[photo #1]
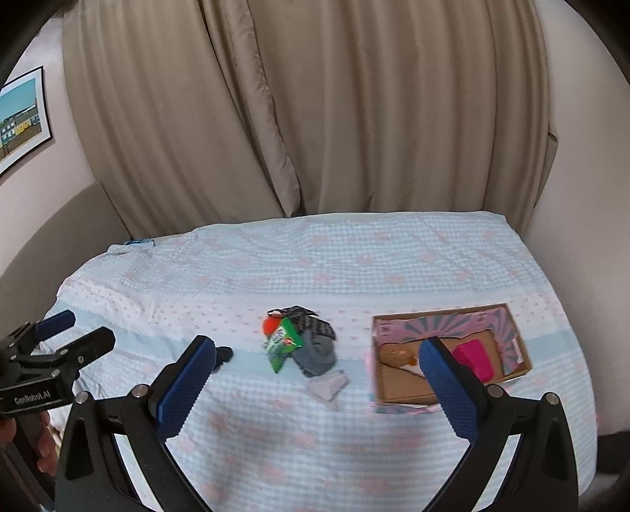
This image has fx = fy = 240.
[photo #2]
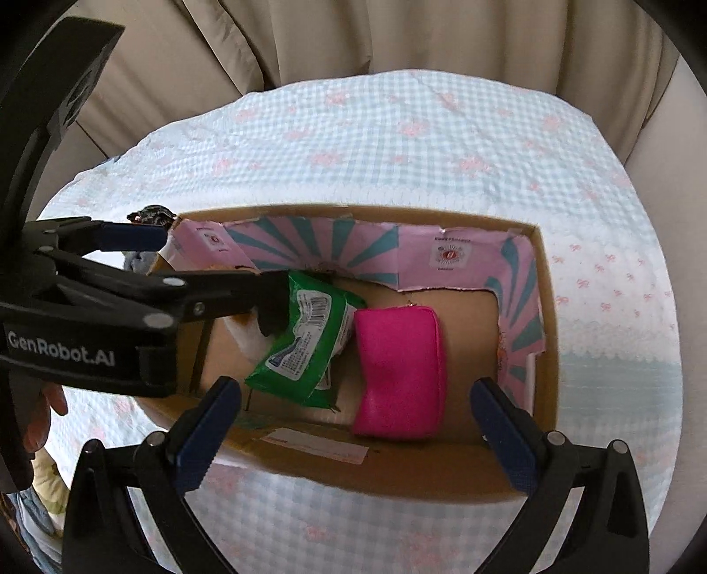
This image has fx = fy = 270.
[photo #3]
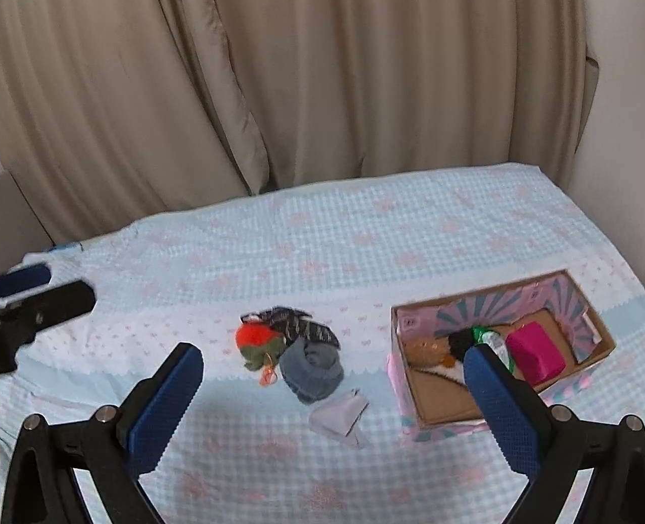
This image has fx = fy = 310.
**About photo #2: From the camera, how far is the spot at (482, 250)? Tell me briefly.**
Estimated at 0.175 m.

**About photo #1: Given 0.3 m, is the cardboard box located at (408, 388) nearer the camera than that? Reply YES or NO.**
NO

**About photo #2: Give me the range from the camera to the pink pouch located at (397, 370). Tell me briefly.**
0.175 m.

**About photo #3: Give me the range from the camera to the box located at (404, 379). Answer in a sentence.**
I'd estimate 0.349 m.

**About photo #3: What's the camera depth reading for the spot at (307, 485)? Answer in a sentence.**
The spot at (307, 485) sits about 0.328 m away.

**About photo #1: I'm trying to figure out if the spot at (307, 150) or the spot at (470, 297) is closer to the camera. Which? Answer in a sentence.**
The spot at (470, 297) is closer.

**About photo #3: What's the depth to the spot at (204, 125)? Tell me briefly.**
0.747 m or so.

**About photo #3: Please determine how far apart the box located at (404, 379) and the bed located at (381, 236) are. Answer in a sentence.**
The distance is about 0.370 m.

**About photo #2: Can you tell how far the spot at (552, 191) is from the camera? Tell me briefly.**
Looks like 0.263 m.

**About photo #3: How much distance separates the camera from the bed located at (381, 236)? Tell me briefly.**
About 0.659 m from the camera.

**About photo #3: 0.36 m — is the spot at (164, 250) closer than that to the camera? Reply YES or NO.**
NO

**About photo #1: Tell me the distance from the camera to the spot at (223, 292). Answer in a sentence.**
I'd say 0.690 m.

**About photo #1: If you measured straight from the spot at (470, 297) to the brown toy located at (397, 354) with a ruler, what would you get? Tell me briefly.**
roughly 0.289 m

